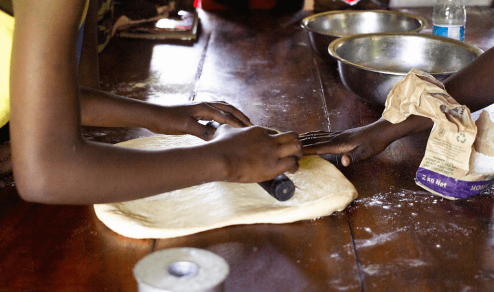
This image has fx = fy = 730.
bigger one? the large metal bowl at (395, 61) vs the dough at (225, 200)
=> dough
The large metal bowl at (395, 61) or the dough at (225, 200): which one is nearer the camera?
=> dough
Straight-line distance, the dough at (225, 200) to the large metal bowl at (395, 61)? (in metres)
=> 0.559
